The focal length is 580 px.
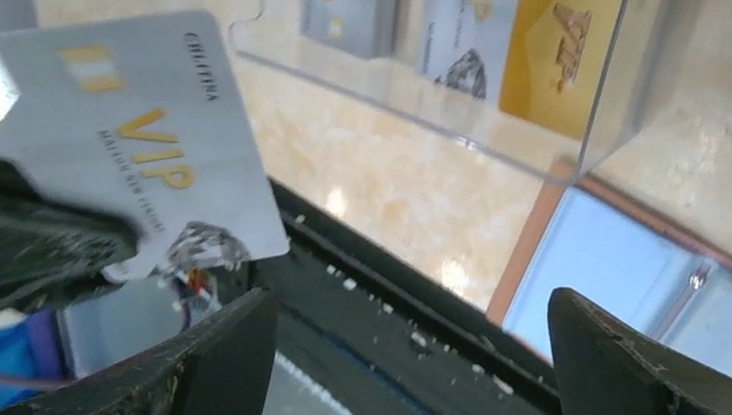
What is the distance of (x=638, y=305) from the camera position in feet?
0.832

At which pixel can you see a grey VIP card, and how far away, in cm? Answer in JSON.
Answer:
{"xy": [126, 147], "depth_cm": 14.5}

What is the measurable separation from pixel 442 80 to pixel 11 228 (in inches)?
7.70

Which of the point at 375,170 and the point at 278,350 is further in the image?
the point at 278,350

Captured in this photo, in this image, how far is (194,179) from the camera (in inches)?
6.07

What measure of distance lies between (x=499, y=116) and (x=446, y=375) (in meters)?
0.175

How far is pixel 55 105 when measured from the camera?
13.5cm

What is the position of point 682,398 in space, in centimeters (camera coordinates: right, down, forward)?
(4.3, 2.6, 7.5)

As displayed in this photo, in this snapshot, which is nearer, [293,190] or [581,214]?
[581,214]

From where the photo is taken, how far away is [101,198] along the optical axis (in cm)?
15.5

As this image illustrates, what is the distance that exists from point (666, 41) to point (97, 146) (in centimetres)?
20.4

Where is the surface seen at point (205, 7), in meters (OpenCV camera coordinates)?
(-0.110, -0.139, 0.419)

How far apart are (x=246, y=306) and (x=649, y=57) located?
0.191 m

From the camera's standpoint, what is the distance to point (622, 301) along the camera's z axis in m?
0.259

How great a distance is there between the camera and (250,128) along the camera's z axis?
5.71 inches

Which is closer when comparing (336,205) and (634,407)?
(634,407)

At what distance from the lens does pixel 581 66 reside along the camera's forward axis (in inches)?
8.82

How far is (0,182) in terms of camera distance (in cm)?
14.9
